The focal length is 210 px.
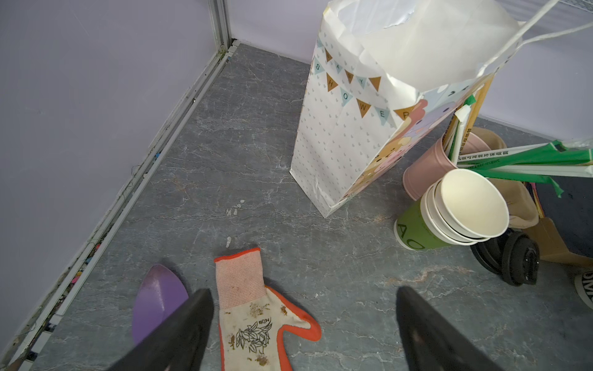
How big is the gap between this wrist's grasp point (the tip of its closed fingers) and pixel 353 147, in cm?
16.8

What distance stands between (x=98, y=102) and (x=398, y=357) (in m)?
0.576

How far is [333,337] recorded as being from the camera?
303 millimetres

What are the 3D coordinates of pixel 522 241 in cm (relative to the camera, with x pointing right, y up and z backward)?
(38.1, -9.4, -35.4)

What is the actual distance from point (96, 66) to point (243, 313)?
395 mm

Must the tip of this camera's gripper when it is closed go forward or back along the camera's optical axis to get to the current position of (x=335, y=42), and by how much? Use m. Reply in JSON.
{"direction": "forward", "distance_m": 0.081}

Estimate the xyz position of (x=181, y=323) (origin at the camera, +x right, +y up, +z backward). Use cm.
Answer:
(-4.1, -4.6, -7.3)

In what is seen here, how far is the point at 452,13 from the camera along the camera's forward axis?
10.51 inches

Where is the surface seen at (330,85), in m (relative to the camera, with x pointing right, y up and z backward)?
(0.032, 0.093, -0.213)

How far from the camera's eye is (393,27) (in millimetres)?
281

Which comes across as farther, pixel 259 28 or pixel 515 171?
pixel 259 28

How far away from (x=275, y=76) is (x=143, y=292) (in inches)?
19.14

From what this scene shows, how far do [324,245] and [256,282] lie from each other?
0.126 m

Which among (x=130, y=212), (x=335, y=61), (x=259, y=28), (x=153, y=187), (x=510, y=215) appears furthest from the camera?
(x=259, y=28)

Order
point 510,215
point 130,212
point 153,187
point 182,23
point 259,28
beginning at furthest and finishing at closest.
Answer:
point 259,28
point 182,23
point 510,215
point 153,187
point 130,212

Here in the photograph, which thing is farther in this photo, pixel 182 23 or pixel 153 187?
pixel 182 23

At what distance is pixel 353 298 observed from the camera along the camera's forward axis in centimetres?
32.9

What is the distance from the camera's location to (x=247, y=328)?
0.912ft

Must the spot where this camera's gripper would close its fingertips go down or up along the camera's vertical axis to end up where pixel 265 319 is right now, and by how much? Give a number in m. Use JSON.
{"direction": "down", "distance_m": 0.124}

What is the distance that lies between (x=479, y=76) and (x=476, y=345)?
378mm

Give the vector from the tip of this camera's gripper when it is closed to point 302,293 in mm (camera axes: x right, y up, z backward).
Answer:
(6, -110, -228)

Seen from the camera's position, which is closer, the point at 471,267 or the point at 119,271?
the point at 119,271

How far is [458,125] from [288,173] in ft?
0.892

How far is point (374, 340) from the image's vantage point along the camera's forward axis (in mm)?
309

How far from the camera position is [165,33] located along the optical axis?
405mm

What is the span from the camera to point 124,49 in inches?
13.27

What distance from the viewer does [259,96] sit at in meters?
0.492
